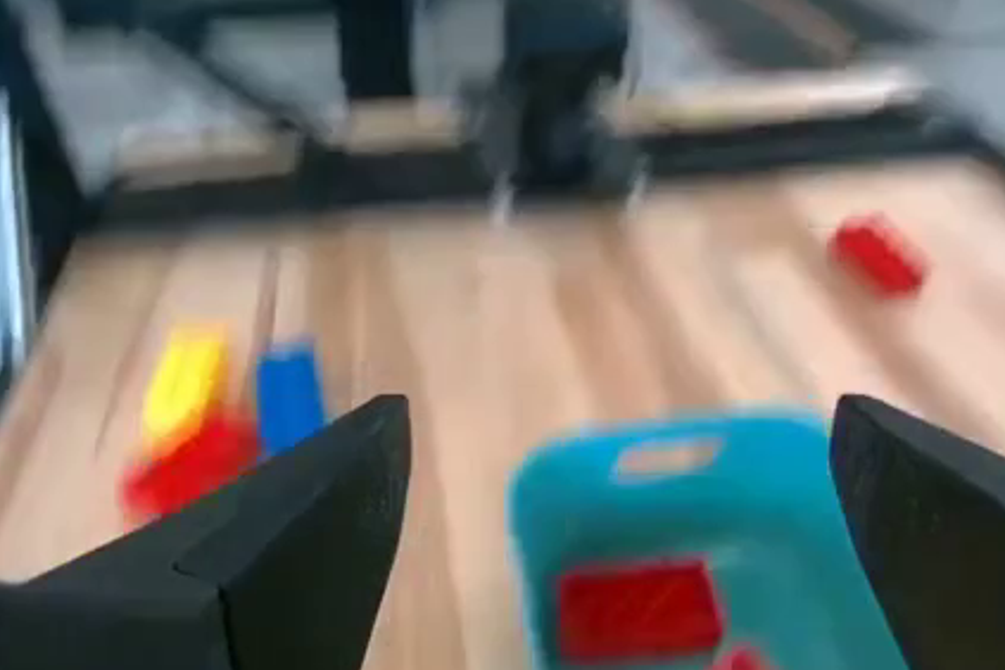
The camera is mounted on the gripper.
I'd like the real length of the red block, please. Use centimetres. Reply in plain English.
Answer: 6.5 centimetres end to end.
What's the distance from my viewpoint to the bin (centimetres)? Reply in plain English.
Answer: Approximately 31.8 centimetres.
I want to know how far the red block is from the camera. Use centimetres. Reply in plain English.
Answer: That's 31.4 centimetres.
